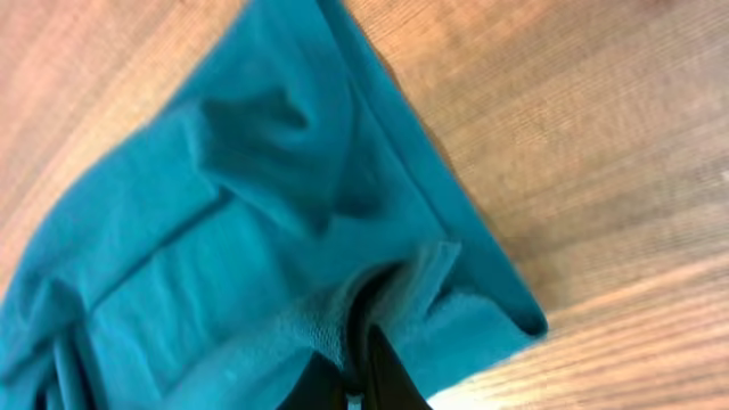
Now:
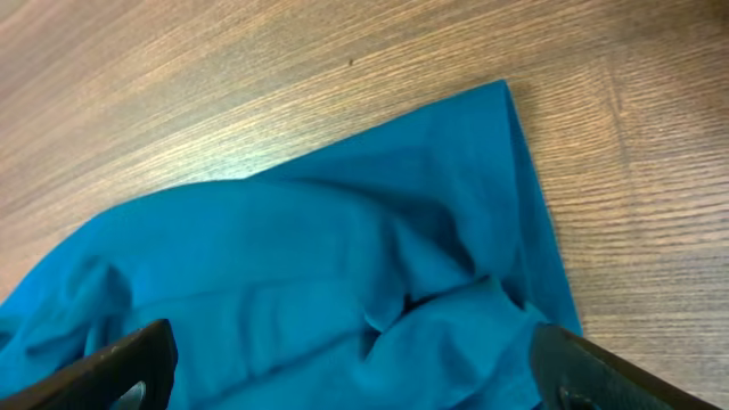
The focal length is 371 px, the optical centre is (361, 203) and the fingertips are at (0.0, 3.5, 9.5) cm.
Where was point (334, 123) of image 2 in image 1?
[187, 62]
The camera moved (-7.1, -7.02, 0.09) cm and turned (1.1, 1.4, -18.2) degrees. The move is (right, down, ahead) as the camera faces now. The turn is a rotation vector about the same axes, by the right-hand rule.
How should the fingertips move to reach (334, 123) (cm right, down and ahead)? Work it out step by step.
Match in image 1: (187, 62)
Lens distortion: small
Without the rotation = (187, 62) rotated by (-1.1, -1.4, 18.2) degrees = (229, 20)
Parallax in x = 229 − 334 = -105 px
Pixels from centre = 229 − 361 = -132 px
Depth = (focal length × move right − pixels from centre × move ahead) / parallax = (371 × (-7.1) − (-132) × 0.09) / (-105) = (-2634.1 − (-11.88)) / (-105) = -2622.22 / (-105) = 25.0 cm
Right of the camera = (x − centre x) × depth / focal length = (334 − 361) × 25.0 / 371 = -1.8 cm
Down from the camera = (y − centre y) × depth / focal length = (123 − 203) × 25.0 / 371 = -5.4 cm
From the fingertips = (right, down, depth) − fingertips = (-1.8, -5.4, 25.0) − (0.0, 3.5, 9.5) = (-1.8, -8.9, 15.5) cm
Would the fingertips close on that exact spot? no
